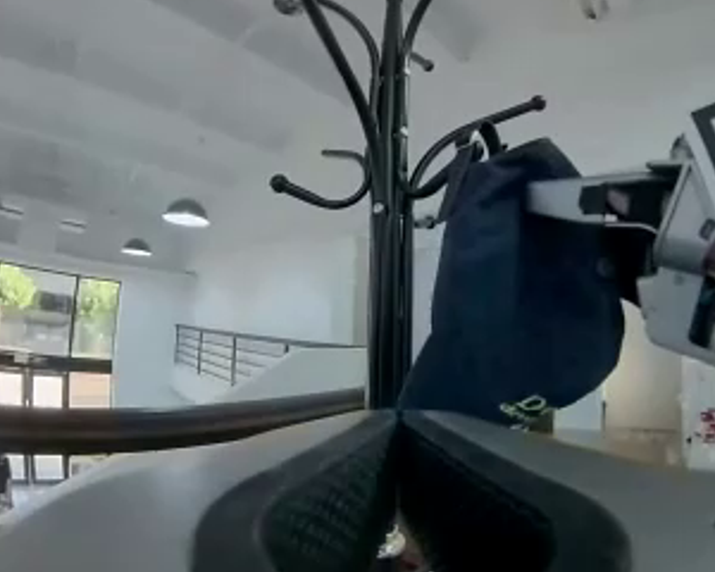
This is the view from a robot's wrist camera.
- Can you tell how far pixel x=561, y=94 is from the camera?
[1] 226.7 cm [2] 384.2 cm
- [1] 226.7 cm
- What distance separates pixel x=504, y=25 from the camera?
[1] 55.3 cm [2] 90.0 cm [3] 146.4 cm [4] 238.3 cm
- [4] 238.3 cm
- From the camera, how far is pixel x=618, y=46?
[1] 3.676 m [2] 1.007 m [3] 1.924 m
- [3] 1.924 m
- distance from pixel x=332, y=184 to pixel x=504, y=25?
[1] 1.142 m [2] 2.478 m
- [2] 2.478 m
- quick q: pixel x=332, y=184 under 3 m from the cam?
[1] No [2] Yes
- [1] No
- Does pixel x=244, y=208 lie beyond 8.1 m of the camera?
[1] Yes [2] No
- [2] No
